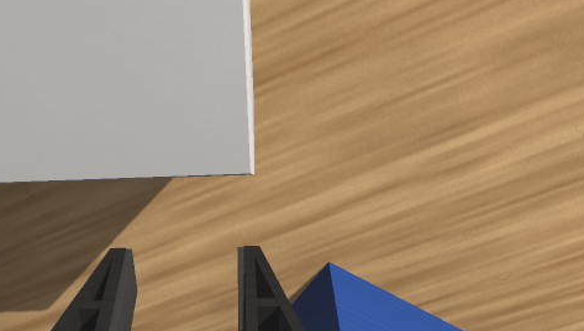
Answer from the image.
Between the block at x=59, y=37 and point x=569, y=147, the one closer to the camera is the block at x=59, y=37.
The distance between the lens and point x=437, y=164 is 18 cm.
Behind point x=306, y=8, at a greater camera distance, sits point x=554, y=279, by 5 cm.
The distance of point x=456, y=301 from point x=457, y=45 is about 8 cm.
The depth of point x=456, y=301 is 21 cm.
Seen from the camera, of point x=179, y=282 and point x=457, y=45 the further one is point x=179, y=282.
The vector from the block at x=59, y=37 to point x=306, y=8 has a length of 6 cm.
